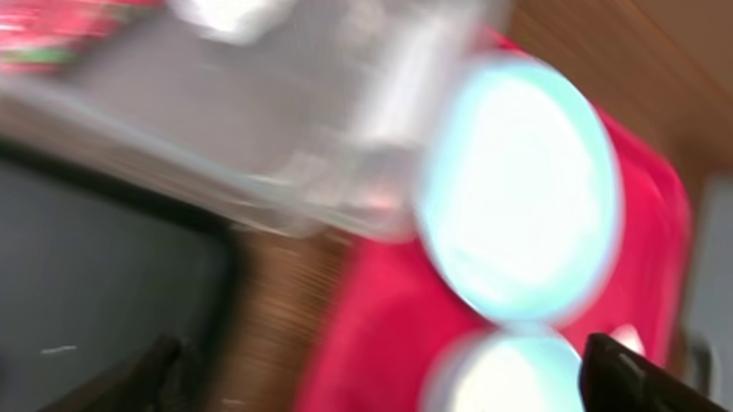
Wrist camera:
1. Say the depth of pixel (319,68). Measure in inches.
Close to 11.3 in.
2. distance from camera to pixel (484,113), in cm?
34.0 cm from the camera.
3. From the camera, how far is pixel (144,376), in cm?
8.0 cm from the camera.
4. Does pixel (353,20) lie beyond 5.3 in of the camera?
yes
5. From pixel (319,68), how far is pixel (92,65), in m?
They're about 0.116 m apart.
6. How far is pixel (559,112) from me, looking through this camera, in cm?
That's 36.4 cm.
